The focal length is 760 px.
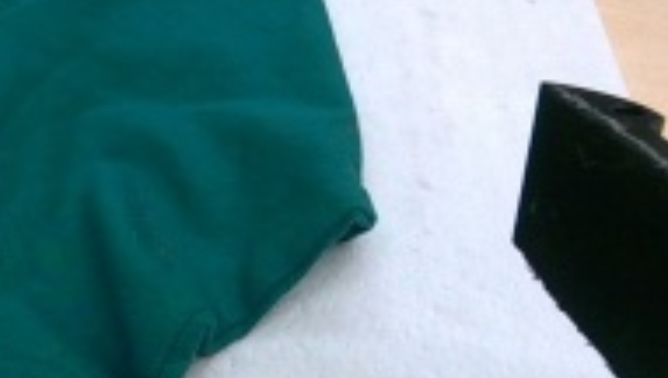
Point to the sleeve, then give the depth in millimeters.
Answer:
(152, 190), 178 millimeters

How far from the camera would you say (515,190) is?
0.687 feet

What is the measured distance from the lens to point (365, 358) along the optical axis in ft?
0.523

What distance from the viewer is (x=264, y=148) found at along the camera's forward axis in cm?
18.5

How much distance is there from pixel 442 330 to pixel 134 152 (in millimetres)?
83

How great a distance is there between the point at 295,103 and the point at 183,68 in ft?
0.112

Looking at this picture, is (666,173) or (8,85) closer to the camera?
(666,173)

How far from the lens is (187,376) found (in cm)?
14.9

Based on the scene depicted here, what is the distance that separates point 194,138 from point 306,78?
0.040 m

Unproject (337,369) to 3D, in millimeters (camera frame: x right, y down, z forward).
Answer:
(0, 36, 156)

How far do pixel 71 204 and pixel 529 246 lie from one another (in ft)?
0.338

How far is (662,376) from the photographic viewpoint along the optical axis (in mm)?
92

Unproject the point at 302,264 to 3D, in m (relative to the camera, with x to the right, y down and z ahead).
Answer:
(-0.007, 0.016, 0.162)

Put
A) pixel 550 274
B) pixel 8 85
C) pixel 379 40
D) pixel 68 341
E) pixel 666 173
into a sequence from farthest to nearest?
1. pixel 379 40
2. pixel 8 85
3. pixel 68 341
4. pixel 550 274
5. pixel 666 173

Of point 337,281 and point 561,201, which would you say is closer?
point 561,201

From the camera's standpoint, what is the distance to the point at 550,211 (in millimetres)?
111

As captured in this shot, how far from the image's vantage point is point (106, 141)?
186mm

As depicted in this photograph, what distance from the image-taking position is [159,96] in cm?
20.5
